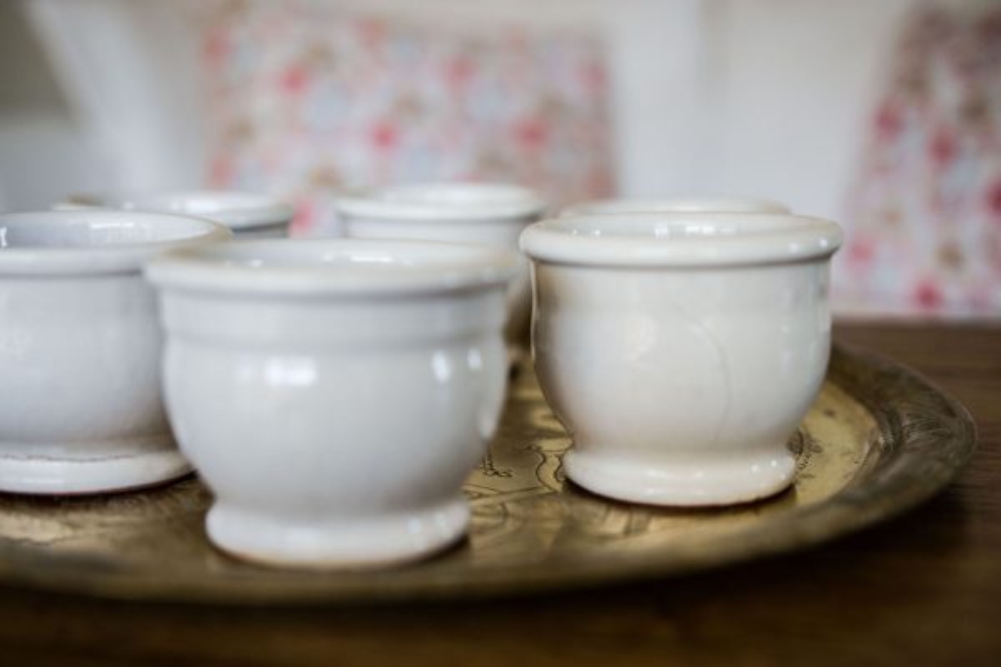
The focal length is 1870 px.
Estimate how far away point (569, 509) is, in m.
0.522
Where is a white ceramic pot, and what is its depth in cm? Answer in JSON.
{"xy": [336, 391], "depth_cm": 44.6}
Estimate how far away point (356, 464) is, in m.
0.453
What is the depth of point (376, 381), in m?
0.447
